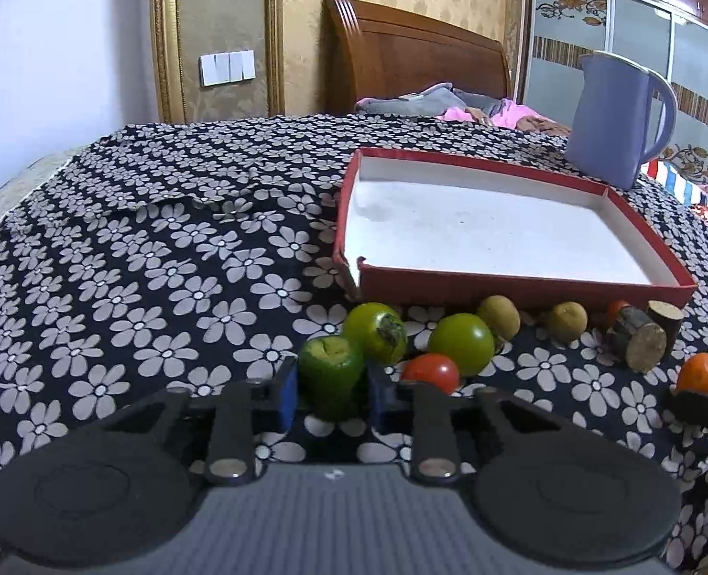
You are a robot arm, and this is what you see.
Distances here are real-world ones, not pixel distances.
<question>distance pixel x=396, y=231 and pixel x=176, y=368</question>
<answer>0.192 meters</answer>
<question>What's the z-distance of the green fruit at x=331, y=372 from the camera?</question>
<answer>0.142 meters</answer>
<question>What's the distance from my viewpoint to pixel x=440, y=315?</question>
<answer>0.212 meters</answer>
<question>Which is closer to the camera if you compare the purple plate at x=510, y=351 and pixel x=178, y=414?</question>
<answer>no purple plate visible</answer>
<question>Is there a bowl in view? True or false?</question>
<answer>false</answer>
